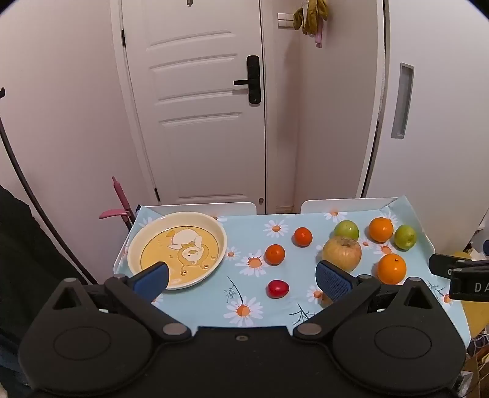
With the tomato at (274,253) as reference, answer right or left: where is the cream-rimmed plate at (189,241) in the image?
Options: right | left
left
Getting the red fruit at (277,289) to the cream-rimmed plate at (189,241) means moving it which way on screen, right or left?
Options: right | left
left
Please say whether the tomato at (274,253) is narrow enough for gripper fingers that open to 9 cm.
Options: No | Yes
Yes
